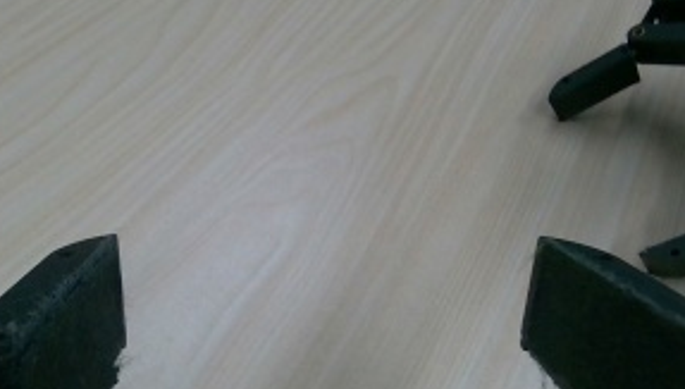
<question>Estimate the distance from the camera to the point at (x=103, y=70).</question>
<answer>10.6 inches</answer>
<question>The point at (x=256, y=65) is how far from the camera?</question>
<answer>11.4 inches</answer>
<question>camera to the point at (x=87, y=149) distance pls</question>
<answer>9.2 inches</answer>
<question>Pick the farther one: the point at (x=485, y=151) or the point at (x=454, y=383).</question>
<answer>the point at (x=485, y=151)</answer>
